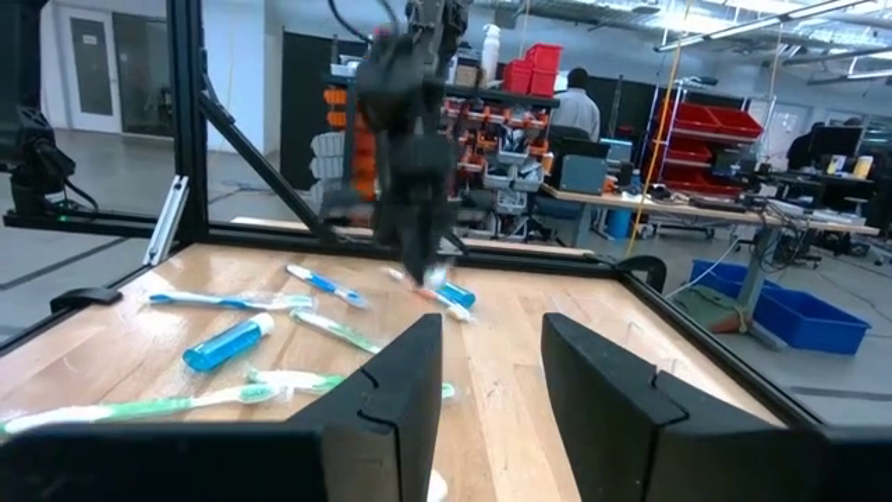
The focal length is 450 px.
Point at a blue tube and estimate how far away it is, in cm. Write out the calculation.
Position in the image: (218, 349)
Edge pixels: (189, 364), (274, 322)
Span in the image = √((274 − 189)² + (364 − 322)²) = 95 px
Actual span ≈ 9.3 cm
Distance = focal length × actual span ÷ span in the image = 450 × 9.3 ÷ 95 = 44.1 cm
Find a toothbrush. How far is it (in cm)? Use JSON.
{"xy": [308, 276], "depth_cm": 63.5}
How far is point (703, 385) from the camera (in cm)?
47.9
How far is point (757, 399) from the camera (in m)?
0.458
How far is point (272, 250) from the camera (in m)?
0.735
